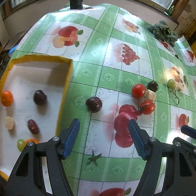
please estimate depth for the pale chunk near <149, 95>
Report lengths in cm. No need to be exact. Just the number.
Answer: 17
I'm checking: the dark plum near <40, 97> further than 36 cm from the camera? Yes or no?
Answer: no
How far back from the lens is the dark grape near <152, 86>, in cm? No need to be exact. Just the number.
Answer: 19
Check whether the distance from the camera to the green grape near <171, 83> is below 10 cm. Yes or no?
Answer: no
